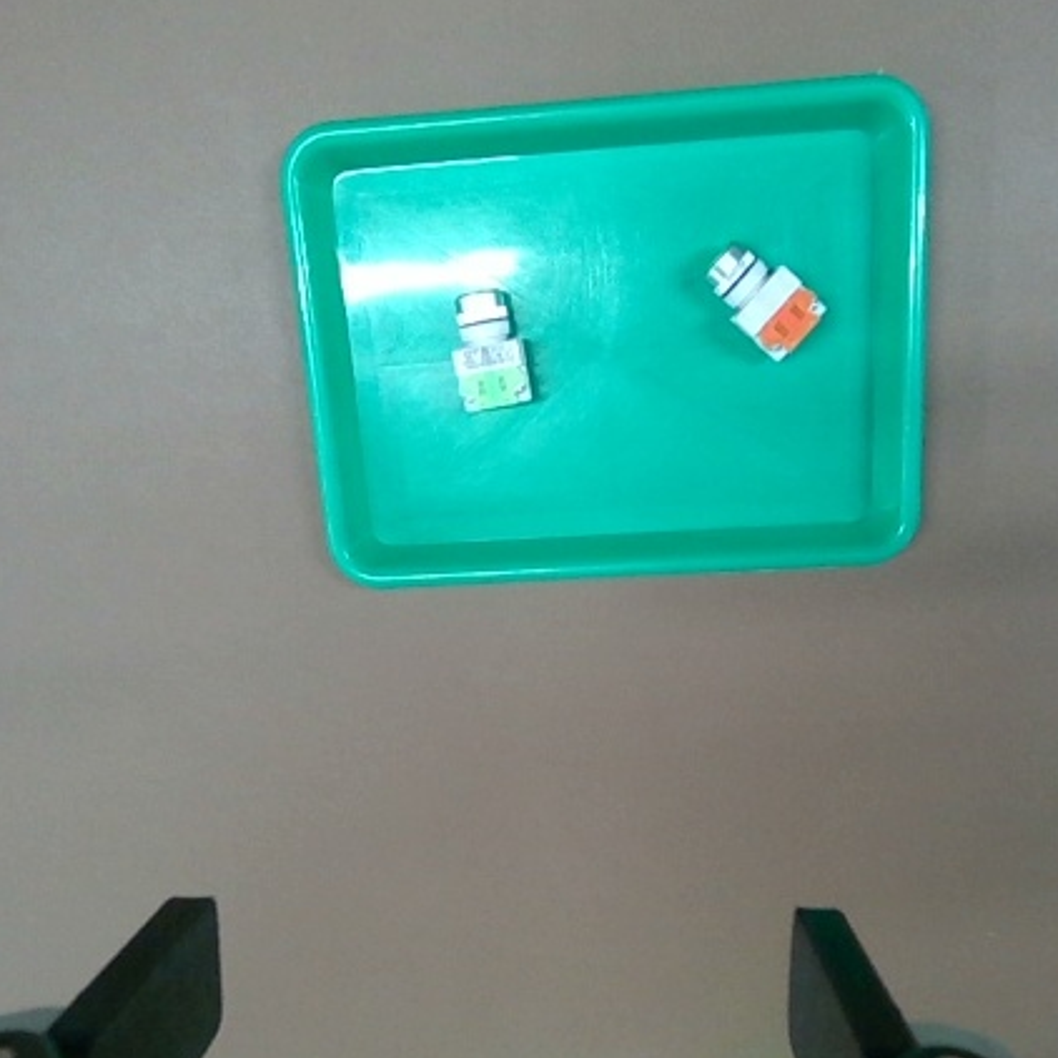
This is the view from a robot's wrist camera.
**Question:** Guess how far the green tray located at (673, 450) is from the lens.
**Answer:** Depth: 56.3 centimetres.

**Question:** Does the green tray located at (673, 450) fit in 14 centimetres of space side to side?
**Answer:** No.

